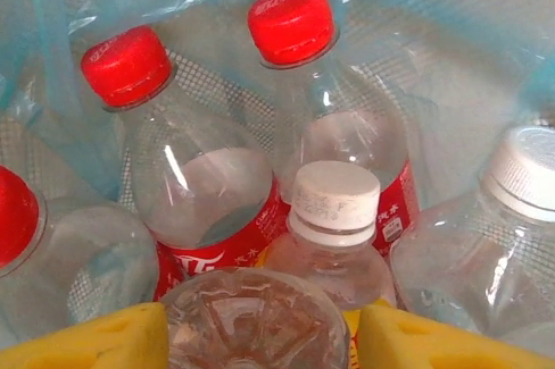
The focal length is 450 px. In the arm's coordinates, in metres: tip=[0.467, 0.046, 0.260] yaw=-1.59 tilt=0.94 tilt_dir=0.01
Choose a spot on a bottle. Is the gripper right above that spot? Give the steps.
Bottle: pixel (204, 185)
Going straight down, the gripper lands at: (263, 331)
Gap right in the picture ≈ -0.026 m
Gap up in the picture ≈ 0.064 m
Picture right, in the arm's axes = (cos(yaw), sin(yaw)) = (cos(-1.59), sin(-1.59)) = (-0.019, -1.000)
Picture up, in the arm's axes = (-sin(yaw), cos(yaw)) = (1.000, -0.019)
Move = gap right × picture right + gap up × picture up = -0.026 × (-0.019, -1.000) + 0.064 × (1.000, -0.019) = (0.064, 0.025) m
Target = tip + move = (0.467, 0.046) + (0.064, 0.025) = (0.531, 0.071) m
Distance to move = √(0.064² + 0.025²) = 0.069 m
Lined up (within 0.02 m)? 0.069 ≥ 0.02, so no
